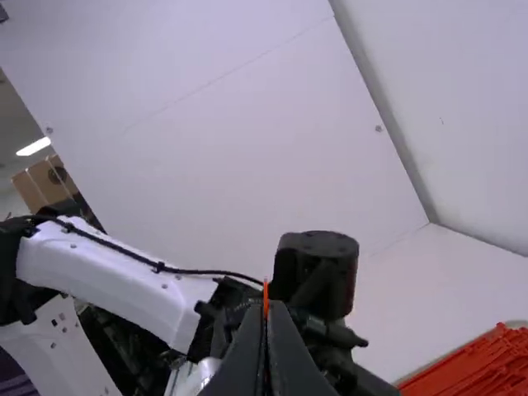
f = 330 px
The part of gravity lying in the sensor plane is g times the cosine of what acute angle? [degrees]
Approx. 9°.
